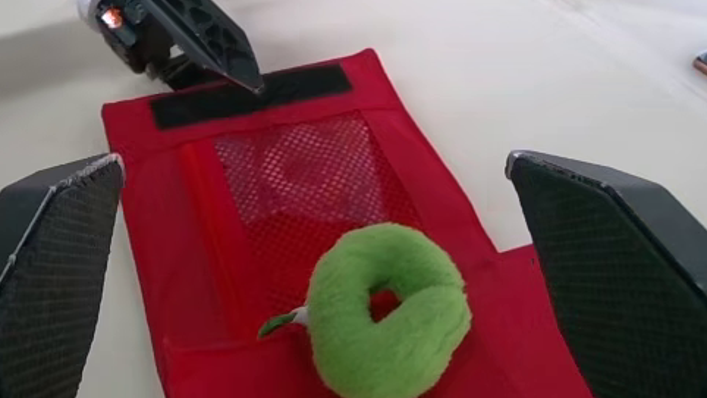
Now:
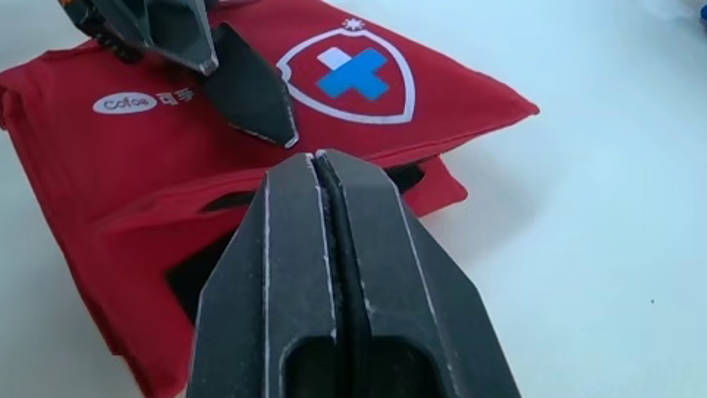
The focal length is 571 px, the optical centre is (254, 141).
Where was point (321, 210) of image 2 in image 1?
on the gripper
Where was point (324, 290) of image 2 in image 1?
on the gripper
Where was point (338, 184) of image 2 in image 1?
on the gripper
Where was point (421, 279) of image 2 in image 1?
on the gripper
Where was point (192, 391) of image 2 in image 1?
on the gripper
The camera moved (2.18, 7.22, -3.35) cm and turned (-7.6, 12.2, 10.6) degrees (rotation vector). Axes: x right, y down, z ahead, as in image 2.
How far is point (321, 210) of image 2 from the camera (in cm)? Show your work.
Same point in image 1: it moves with the camera, so can't triangulate
Depth by eye ≈ 7.4 cm
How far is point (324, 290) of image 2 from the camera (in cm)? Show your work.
Same point in image 1: it moves with the camera, so can't triangulate
Depth by eye ≈ 6.2 cm
